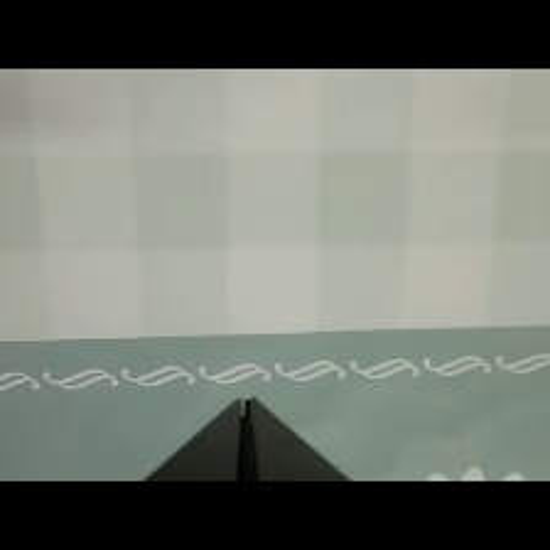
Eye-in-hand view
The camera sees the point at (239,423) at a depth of 0.172 meters.
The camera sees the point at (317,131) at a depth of 0.257 meters.
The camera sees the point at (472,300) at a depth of 0.286 meters.
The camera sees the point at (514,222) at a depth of 0.277 meters.
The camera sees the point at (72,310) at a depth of 0.267 meters.
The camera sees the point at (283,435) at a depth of 0.160 meters.
